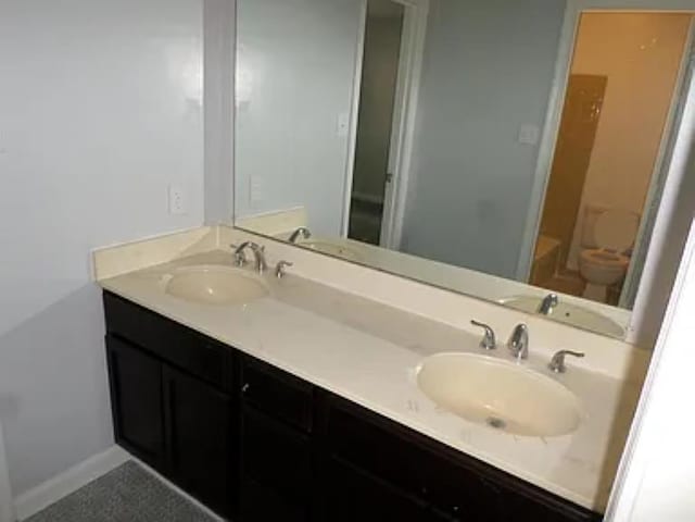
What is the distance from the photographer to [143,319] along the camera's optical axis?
5.80 ft

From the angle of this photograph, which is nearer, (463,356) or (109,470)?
(463,356)

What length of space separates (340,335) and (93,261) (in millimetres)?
947

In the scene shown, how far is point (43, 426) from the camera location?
72.4 inches

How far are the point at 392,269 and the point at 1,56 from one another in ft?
4.37

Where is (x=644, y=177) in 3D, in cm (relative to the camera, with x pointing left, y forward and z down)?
(-78, 136, -22)

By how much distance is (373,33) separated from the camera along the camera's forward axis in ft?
6.04

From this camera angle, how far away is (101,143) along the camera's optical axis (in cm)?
176

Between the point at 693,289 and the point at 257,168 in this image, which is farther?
the point at 257,168

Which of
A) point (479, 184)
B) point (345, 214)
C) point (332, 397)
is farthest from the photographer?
point (345, 214)

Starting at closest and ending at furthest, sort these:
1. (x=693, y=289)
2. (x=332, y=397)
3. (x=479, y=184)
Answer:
(x=693, y=289), (x=332, y=397), (x=479, y=184)

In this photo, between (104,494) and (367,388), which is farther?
(104,494)

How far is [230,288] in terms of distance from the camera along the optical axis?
209 centimetres

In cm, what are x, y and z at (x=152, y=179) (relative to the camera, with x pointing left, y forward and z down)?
(74, 196, -31)

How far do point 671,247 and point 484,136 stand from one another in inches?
25.4

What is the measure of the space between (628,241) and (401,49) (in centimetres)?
95

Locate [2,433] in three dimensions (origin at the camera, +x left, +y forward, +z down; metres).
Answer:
(1.15, 1.72, 0.57)

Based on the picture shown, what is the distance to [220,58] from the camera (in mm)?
2064

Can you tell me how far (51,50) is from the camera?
61.7 inches

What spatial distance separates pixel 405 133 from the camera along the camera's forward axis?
1814 millimetres

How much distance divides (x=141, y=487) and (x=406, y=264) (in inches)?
54.0

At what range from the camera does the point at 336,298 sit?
1856 millimetres

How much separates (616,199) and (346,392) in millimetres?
902
